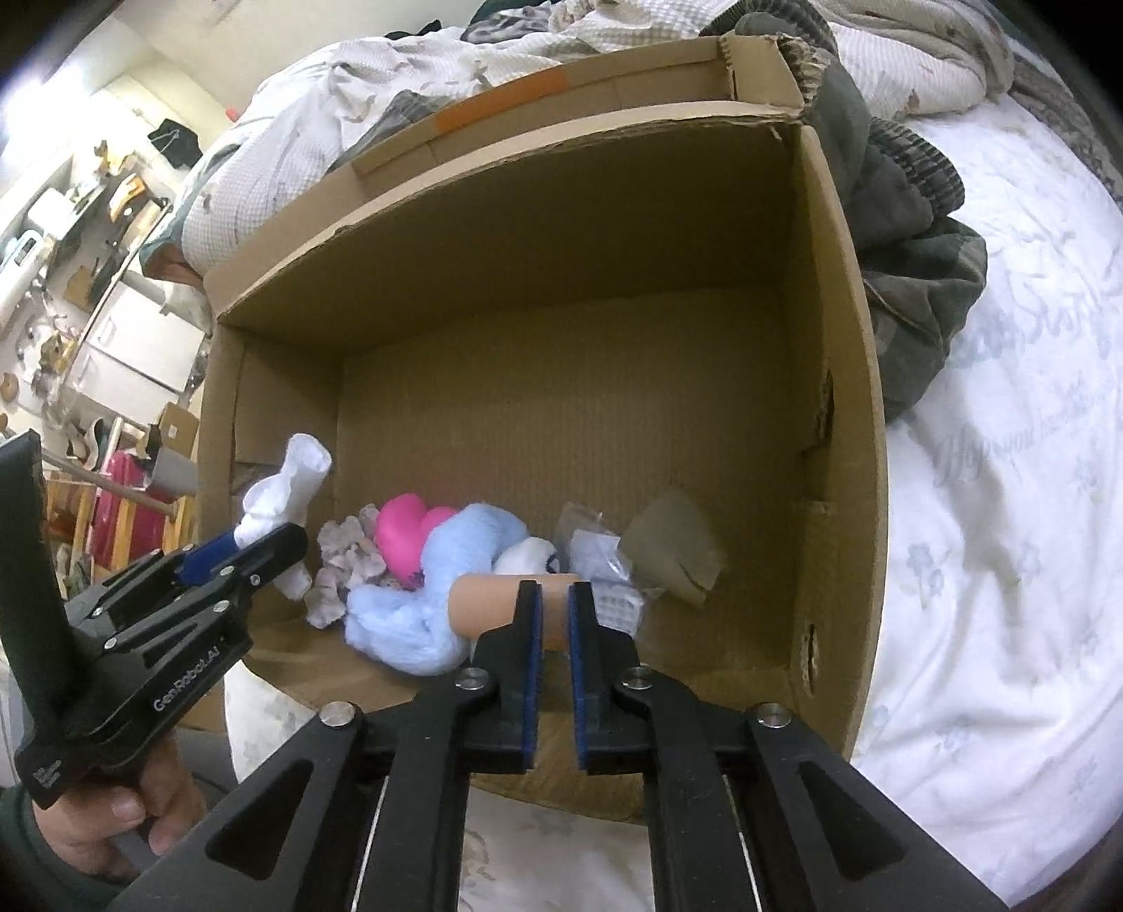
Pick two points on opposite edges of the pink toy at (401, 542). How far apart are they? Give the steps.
Real size ≈ 3.7 cm
Opposite edges: (387, 568), (424, 500)
Size in pixels = √((424 − 387)² + (568 − 500)²) = 77 px
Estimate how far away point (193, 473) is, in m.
1.362
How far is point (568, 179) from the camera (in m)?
0.108
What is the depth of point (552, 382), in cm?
20.6
